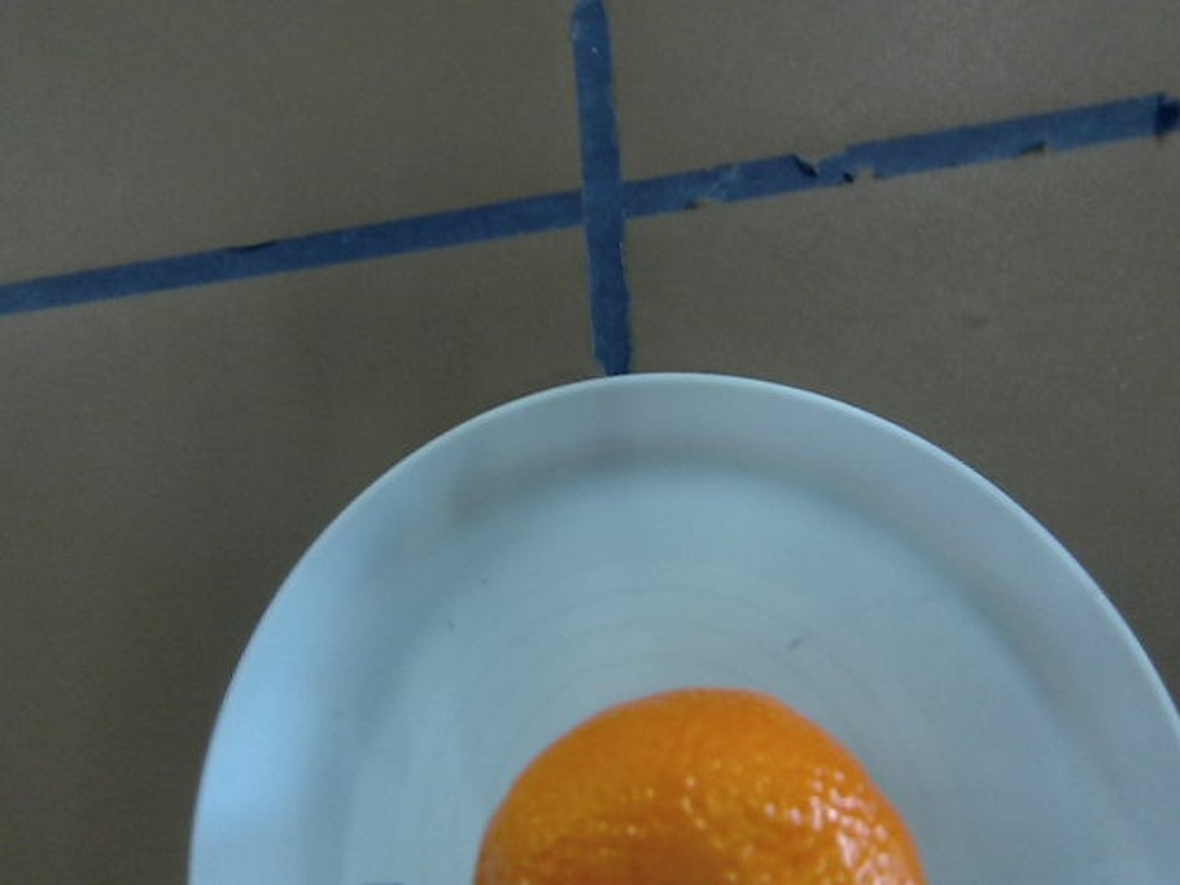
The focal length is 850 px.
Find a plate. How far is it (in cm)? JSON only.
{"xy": [609, 542], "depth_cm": 18.9}
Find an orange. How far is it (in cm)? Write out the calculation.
Position in the image: (694, 784)
Endpoints: (513, 787), (874, 787)
Size in pixels = 874 - 513 = 361 px
True size ~ 6.0 cm
Depth = focal length * true size / size in pixels = 850 * 6.0 / 361 = 14.1 cm
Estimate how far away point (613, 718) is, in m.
0.15
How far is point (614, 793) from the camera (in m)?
0.13
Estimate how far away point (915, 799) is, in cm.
16.4
